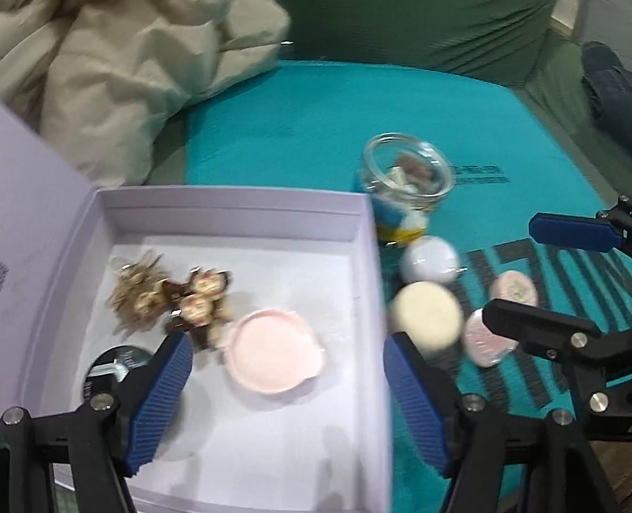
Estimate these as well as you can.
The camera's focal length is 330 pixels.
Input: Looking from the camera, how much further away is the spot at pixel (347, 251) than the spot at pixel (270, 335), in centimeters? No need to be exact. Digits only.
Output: 6
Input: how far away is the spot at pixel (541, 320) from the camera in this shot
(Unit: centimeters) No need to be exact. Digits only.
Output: 12
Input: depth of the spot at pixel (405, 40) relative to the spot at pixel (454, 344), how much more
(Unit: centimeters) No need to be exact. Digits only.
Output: 28
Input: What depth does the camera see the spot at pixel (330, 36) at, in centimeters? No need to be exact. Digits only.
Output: 50
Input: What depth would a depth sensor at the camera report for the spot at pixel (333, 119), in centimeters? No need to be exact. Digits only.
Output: 40
